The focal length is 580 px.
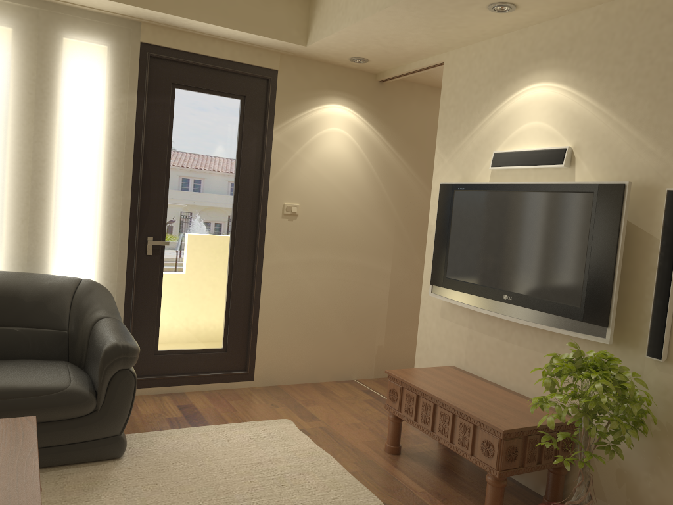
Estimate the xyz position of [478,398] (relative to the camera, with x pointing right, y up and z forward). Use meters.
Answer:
(0.77, -0.79, 3.16)

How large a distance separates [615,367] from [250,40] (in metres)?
3.18

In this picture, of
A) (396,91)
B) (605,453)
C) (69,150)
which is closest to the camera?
(605,453)

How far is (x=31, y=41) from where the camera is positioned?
3635 millimetres

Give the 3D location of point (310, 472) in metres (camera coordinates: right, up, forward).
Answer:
(-0.14, -1.21, 3.20)

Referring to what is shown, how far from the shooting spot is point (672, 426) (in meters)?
2.56

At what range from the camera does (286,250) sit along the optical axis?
15.2 ft

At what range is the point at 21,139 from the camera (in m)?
3.67

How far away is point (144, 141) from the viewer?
13.3ft

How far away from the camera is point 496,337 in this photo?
351cm

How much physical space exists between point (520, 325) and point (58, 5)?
3.46m

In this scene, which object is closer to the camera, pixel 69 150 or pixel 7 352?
pixel 7 352

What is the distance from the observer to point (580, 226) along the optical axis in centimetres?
288

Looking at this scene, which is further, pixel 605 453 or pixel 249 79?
pixel 249 79

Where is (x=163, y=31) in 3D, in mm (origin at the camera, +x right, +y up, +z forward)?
(-1188, 1513, 3999)

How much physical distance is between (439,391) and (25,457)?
204 centimetres

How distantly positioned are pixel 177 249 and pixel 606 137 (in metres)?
2.91

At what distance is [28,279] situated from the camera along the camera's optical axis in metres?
3.49

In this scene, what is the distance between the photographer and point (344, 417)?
13.5 ft

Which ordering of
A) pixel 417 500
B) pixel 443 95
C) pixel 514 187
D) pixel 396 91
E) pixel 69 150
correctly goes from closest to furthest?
1. pixel 417 500
2. pixel 514 187
3. pixel 69 150
4. pixel 443 95
5. pixel 396 91

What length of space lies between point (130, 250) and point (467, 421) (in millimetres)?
2533

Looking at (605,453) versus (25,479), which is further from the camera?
(605,453)

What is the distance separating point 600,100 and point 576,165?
1.10ft
